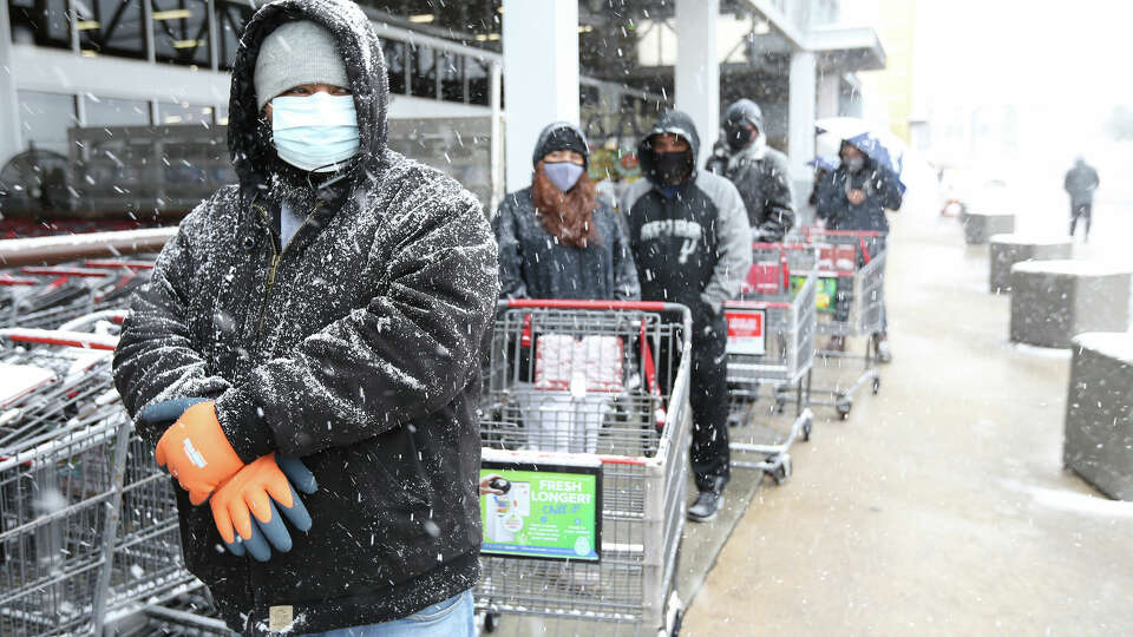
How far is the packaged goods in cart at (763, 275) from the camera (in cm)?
644.5
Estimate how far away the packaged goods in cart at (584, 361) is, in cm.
352.5
